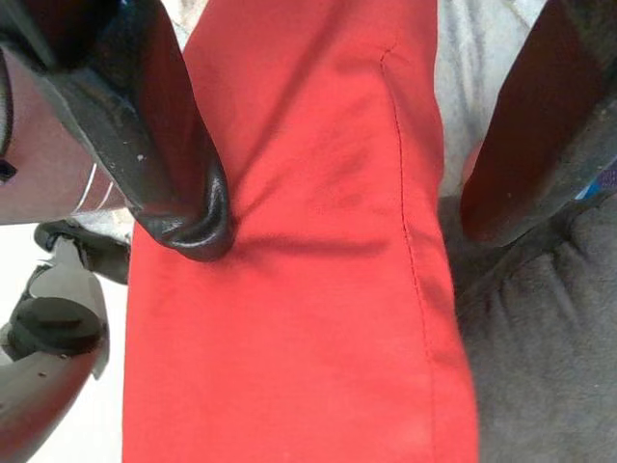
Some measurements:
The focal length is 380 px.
From the camera, how far is the red fabric at (318, 290) (centimeters)? Answer: 8.6
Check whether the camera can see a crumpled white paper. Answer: no
